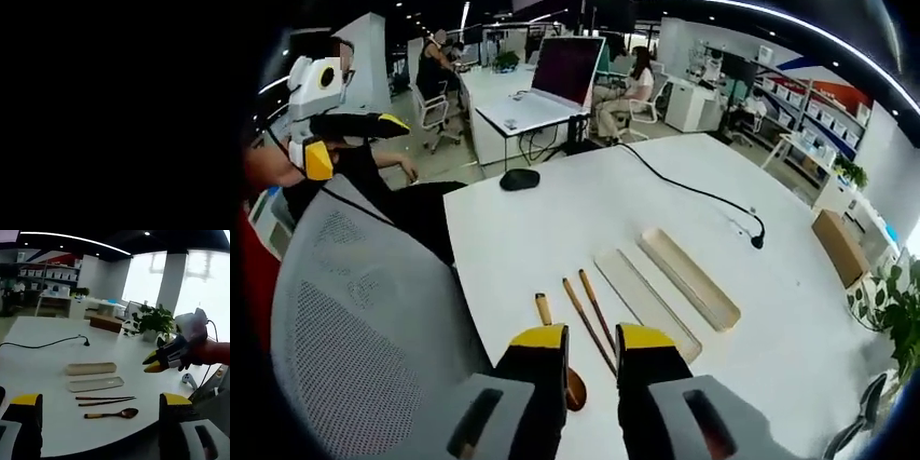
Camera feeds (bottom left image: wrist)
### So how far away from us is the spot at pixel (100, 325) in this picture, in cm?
117.3

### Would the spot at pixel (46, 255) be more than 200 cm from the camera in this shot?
yes

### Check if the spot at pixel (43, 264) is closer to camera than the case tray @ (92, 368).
no

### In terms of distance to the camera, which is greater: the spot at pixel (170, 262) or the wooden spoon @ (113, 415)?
spot at pixel (170, 262)

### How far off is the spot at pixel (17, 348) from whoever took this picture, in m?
0.536

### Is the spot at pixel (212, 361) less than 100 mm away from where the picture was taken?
no

